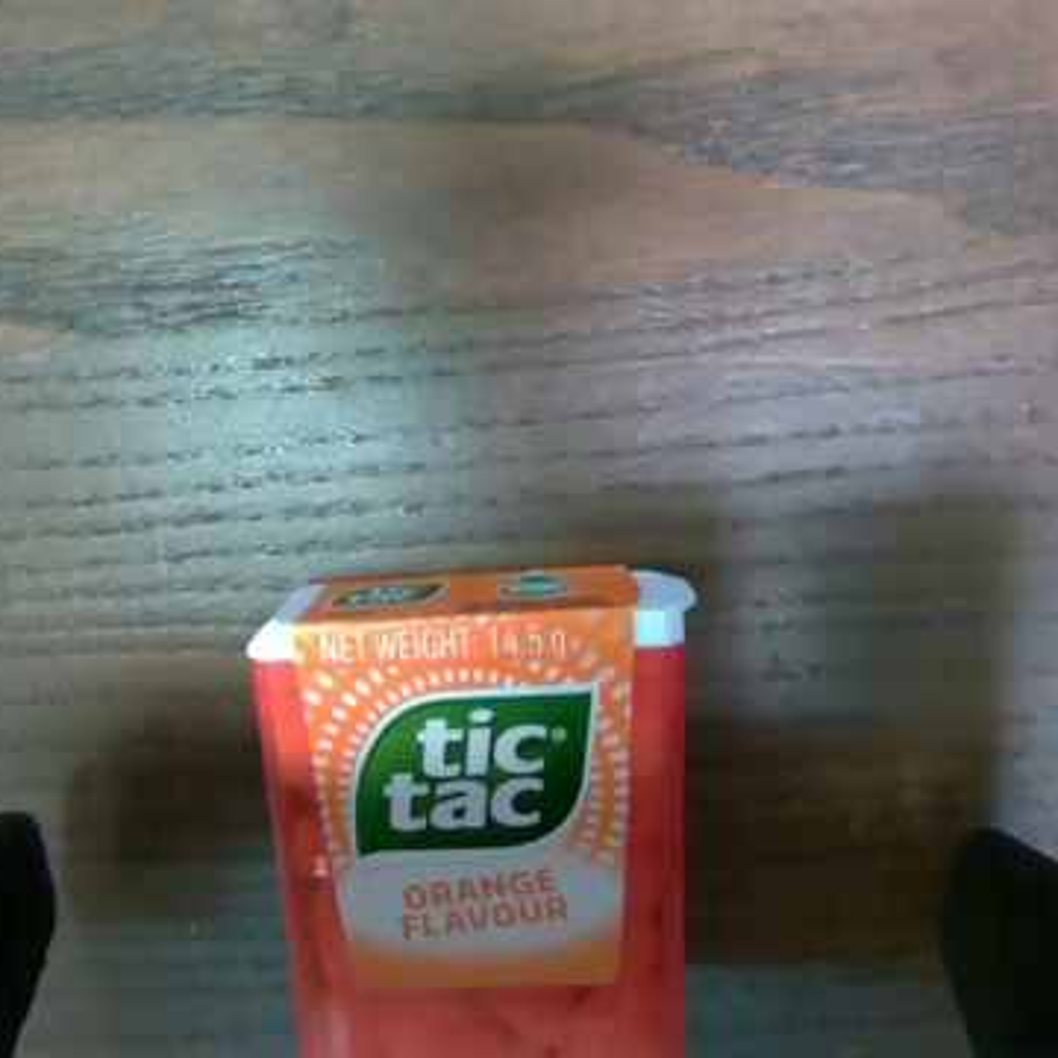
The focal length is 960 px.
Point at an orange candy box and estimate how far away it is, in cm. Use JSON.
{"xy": [468, 692], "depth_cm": 8.2}
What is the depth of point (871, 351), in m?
0.091
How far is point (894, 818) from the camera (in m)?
0.099
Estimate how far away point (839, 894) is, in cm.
10.1
